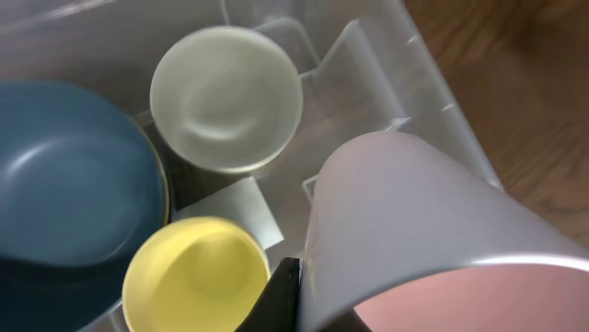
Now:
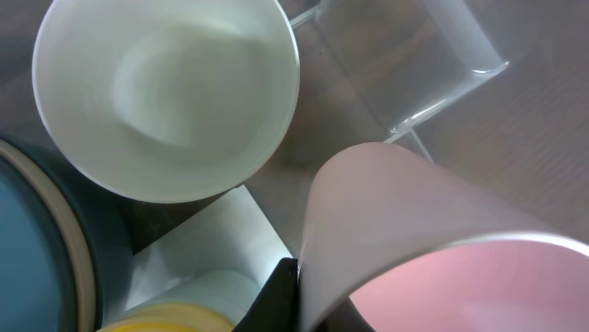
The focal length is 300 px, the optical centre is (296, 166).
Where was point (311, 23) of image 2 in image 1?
[309, 80]
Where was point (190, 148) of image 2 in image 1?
[223, 147]
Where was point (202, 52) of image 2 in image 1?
[239, 89]
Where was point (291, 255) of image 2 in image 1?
[278, 229]
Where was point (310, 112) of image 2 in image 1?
[302, 137]
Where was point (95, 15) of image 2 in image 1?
[187, 61]
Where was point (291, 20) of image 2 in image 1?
[299, 75]
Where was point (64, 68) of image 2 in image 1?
[166, 88]
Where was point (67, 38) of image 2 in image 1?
[171, 72]
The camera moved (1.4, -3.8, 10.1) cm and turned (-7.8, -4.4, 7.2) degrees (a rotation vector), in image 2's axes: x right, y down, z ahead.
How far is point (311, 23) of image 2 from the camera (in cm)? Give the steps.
In image 1: (309, 80)
Lens distortion: small
With the camera's turn undone = (309, 80) rotated by (7.8, 4.4, -7.2) degrees = (319, 31)
Shift in x = 319 - 311 = 8 px, too small to triangulate
Depth ≈ 21.0 cm
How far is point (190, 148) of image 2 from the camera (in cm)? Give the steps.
In image 1: (223, 147)
Lens distortion: small
With the camera's turn undone = (223, 147) rotated by (7.8, 4.4, -7.2) degrees = (242, 114)
Shift in x = 242 - 190 = 52 px
Pixels from centre = 242 - 296 = -54 px
Depth = (focal length * move right - pixels from centre * move ahead) / shift = (300 * 1.4 - (-54) * 10.1) / 52 = (420 - (-545.4)) / 52 = 965.4 / 52 = 18.6 cm
